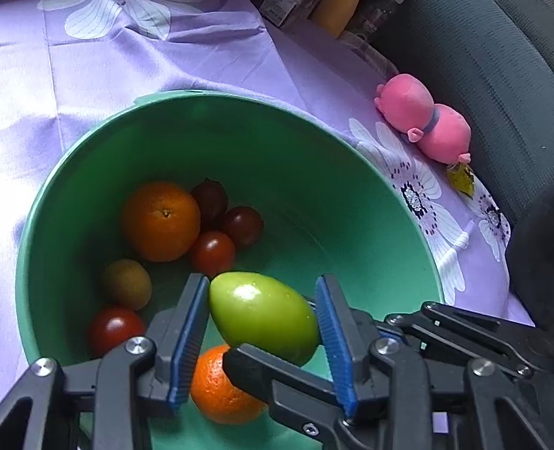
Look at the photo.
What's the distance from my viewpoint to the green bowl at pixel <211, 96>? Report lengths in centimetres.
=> 16.1
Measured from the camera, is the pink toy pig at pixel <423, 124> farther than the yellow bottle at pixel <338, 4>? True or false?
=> false
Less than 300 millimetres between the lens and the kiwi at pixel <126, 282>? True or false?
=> true
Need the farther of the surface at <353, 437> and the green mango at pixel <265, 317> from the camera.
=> green mango at pixel <265, 317>
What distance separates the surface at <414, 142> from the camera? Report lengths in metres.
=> 0.426
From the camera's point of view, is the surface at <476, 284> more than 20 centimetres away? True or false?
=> true
